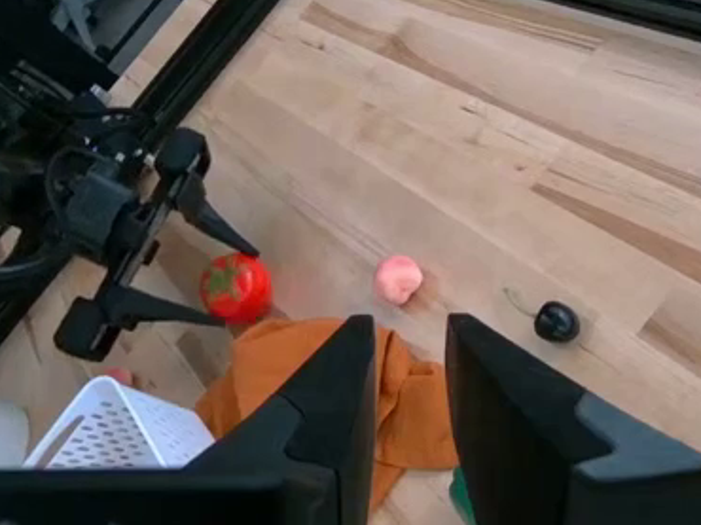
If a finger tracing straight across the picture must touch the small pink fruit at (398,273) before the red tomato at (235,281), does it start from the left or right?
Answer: right
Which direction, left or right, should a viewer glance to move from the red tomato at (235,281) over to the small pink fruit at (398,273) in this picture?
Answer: right
